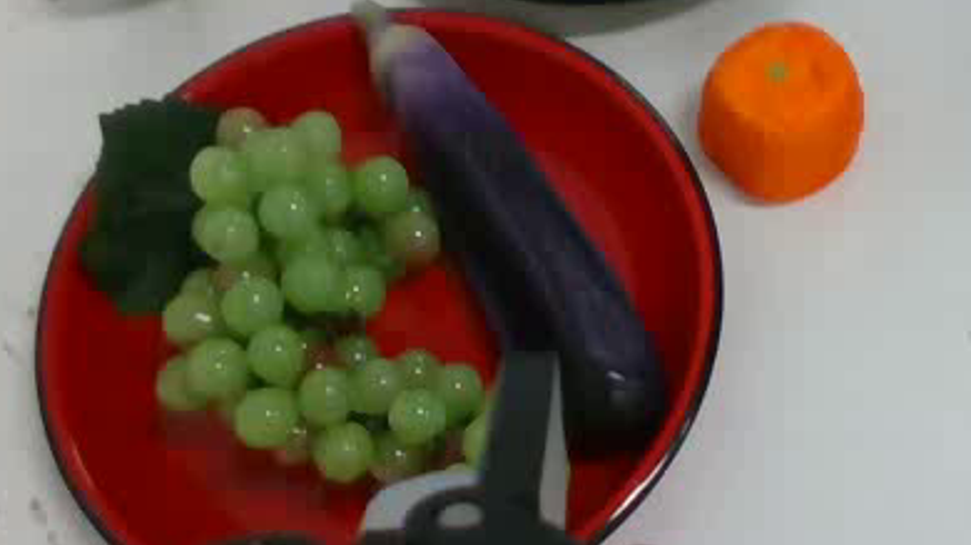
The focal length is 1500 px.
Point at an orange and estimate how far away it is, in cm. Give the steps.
Pixel: (780, 100)
Opposite edges: (723, 171), (843, 51)
Size in the image = sqrt((843 - 723)^2 + (171 - 51)^2) = 170 px
Actual size: about 6.4 cm
Depth = focal length * actual size / size in the image = 1500 * 6.4 / 170 = 56.5 cm
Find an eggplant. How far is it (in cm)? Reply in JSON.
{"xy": [553, 297], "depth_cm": 51.9}
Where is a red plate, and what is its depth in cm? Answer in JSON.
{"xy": [165, 486], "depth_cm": 53.0}
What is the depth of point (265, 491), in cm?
53.4
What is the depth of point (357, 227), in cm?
55.7
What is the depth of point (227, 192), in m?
0.51
